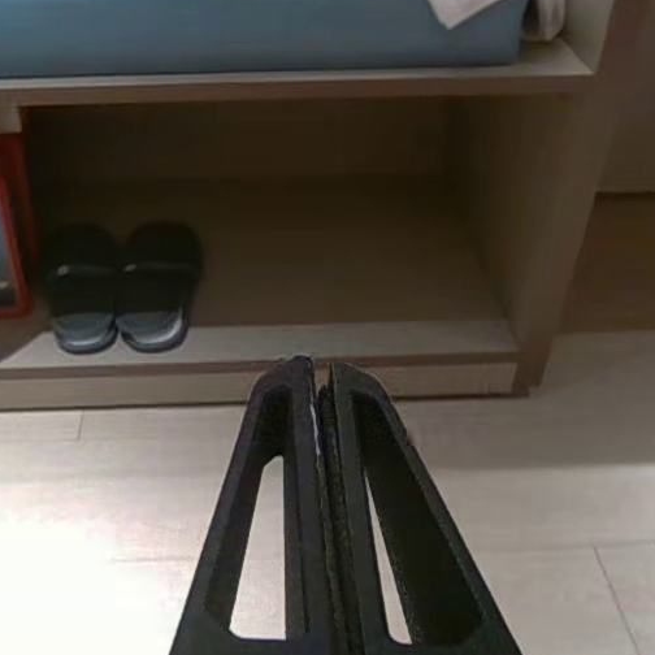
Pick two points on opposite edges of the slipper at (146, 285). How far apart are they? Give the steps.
Actual size ≈ 10.0 cm
Endpoints: (119, 282), (193, 292)
Apparent size = √((193 − 119)² + (292 − 282)²) = 75 px
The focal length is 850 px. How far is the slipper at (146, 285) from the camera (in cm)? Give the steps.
Depth = focal length × actual size / apparent size = 850 × 10.0 / 75 = 113.3 cm
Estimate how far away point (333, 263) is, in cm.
123.8
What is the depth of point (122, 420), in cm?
110.5
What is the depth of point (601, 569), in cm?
92.6
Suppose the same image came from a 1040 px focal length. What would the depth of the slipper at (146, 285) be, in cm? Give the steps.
Depth = focal length × actual size / apparent size = 1040 × 10.0 / 75 = 138.7 cm
